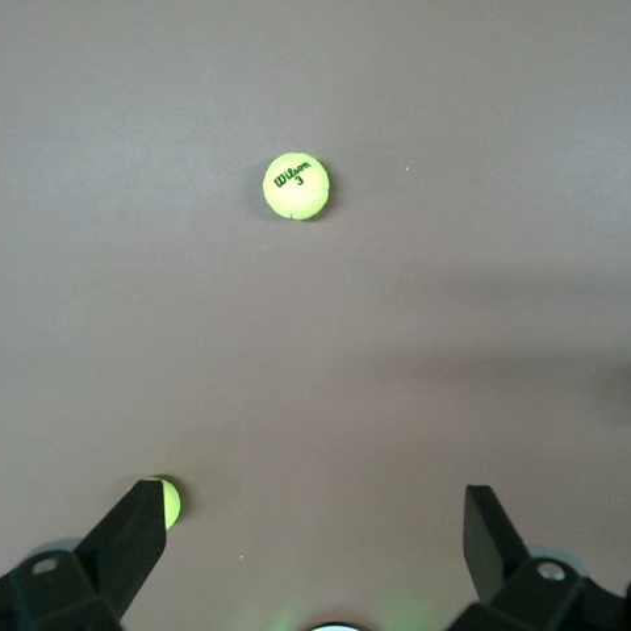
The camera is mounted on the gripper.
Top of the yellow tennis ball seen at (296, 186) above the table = 2.4 inches.
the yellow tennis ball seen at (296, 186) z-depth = 20.2 inches.
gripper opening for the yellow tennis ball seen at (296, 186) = 2.7 inches.
